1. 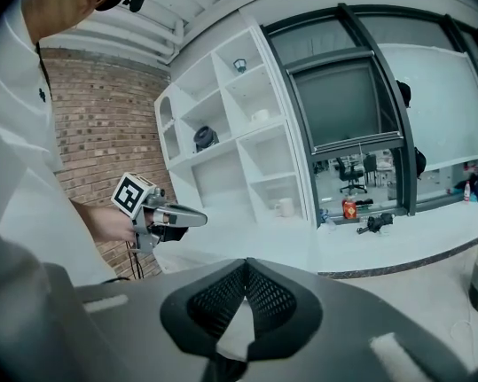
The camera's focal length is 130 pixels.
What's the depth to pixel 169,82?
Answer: 127.8 centimetres
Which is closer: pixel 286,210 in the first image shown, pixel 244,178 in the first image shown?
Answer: pixel 286,210 in the first image shown
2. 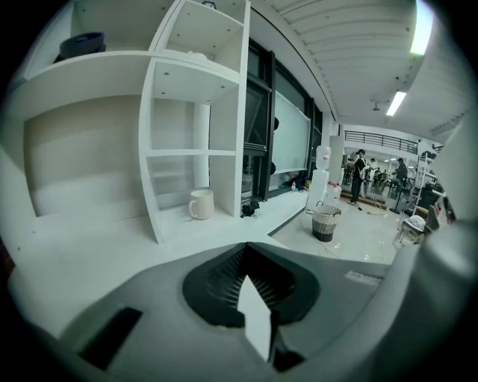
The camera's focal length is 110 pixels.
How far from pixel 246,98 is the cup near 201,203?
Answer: 136.1 centimetres
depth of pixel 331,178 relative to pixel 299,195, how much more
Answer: 83.6 centimetres
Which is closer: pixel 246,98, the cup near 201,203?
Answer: the cup near 201,203
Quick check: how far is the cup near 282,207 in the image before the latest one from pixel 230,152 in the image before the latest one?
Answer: 62.4 centimetres
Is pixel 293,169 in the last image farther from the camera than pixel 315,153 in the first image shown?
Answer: yes
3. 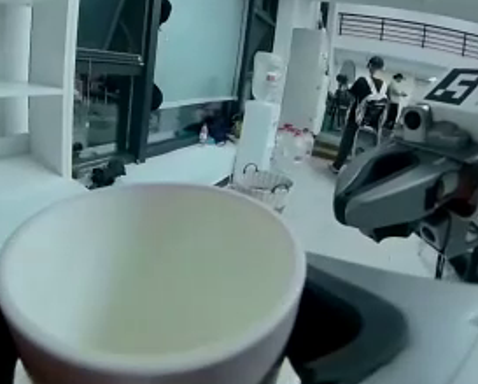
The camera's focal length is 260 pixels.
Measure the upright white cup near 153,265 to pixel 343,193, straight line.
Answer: 17.7 centimetres
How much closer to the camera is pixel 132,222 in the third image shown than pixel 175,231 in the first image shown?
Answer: 19.6 centimetres
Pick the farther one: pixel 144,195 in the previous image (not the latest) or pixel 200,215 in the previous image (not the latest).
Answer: pixel 200,215 in the previous image (not the latest)
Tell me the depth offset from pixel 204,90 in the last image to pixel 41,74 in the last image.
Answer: -187.9 centimetres
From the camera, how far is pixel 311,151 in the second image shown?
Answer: 238.7 centimetres
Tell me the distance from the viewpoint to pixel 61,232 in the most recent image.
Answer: 8.2 centimetres
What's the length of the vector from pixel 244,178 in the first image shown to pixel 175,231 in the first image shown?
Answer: 82.1 centimetres
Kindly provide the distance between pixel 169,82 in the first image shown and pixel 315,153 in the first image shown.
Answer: 180.0 centimetres
